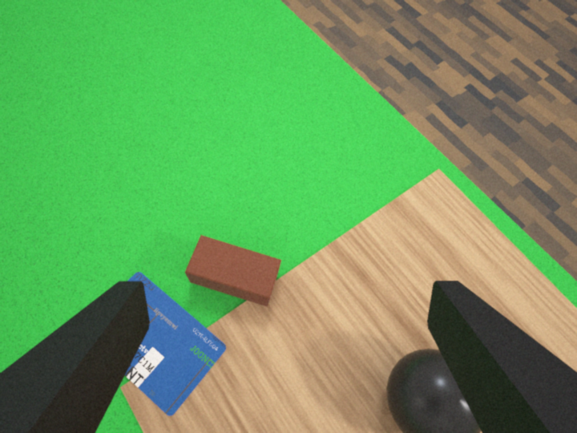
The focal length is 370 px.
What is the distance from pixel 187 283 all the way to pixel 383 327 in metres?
0.146

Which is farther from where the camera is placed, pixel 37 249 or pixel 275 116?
pixel 275 116

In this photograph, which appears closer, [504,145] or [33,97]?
[33,97]

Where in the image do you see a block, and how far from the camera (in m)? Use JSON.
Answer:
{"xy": [233, 270], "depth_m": 0.251}

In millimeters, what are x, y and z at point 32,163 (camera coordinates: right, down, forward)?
(-207, -43, 302)

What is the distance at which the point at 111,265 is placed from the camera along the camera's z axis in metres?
0.273

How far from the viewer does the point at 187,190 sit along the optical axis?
0.305m

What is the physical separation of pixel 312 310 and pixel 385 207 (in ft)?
0.356

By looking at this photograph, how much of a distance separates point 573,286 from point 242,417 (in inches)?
10.94

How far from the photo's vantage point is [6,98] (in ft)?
1.070

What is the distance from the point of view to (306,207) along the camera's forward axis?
0.310 metres

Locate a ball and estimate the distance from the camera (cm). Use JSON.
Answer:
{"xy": [427, 396], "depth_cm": 20.6}

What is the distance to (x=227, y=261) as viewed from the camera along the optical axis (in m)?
0.253

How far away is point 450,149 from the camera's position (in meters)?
1.473

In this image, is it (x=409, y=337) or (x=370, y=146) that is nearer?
(x=409, y=337)

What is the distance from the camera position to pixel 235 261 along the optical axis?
25.4 cm

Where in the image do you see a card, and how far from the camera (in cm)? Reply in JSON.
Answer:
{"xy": [171, 351], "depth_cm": 25.0}

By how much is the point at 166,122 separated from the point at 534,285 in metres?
0.337

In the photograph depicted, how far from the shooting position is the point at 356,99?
0.366m

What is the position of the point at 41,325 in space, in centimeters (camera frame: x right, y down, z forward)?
(-16.7, 7.3, 25.2)
